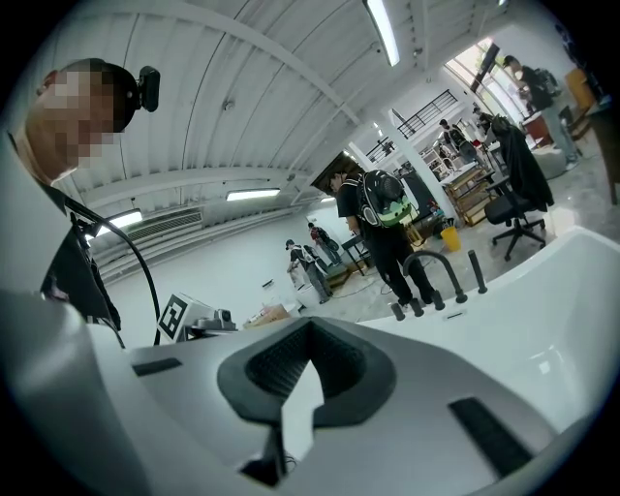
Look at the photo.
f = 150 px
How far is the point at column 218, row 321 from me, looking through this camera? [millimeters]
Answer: Somewhere near 171 millimeters.
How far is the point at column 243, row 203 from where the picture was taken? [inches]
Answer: 117.1 inches from the camera.
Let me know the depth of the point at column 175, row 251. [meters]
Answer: Somewhere near 2.206 meters.
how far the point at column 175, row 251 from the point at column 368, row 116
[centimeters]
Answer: Around 449.6 centimeters.
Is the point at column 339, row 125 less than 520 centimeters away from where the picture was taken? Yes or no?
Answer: Yes.
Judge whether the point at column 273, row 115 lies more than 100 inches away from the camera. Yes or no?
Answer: No.
